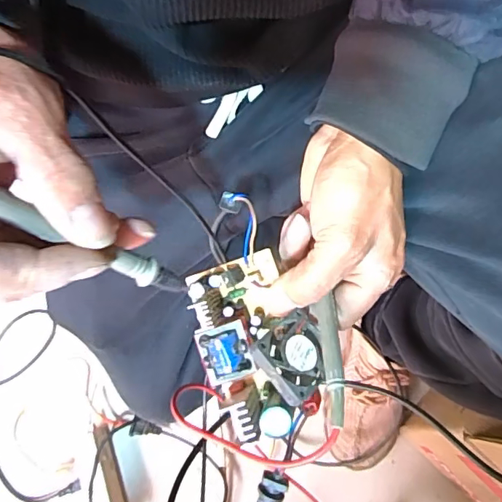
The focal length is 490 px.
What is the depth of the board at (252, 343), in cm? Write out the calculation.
Opposite edges: (225, 263), (288, 438)
Actual size ≈ 10.9 cm
Apparent size = √((288 - 225)² + (438 - 263)²) = 186 px
Distance from the camera = focal length × actual size / apparent size = 490 × 10.9 / 186 = 28.7 cm
